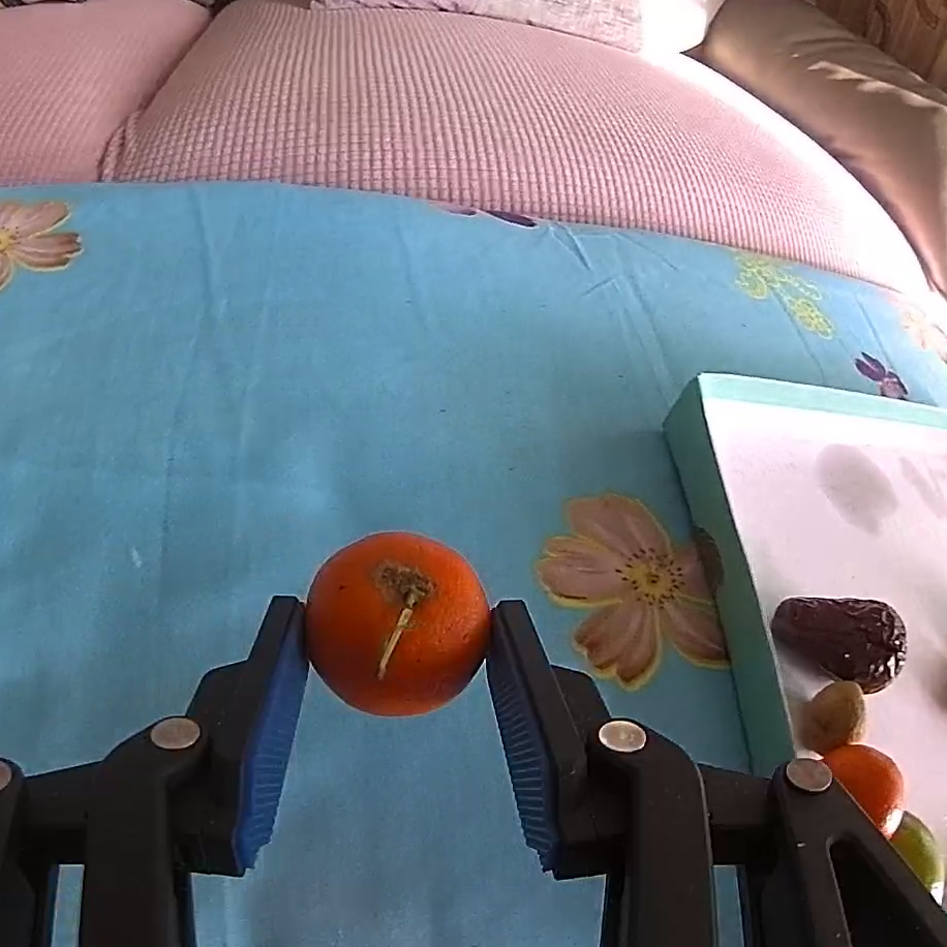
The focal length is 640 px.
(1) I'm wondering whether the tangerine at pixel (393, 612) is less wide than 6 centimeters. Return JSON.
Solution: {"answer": true}
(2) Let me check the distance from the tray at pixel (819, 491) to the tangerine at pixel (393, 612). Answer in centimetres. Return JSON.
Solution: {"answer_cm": 23.2}
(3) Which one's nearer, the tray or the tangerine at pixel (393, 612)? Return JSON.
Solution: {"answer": "tangerine"}
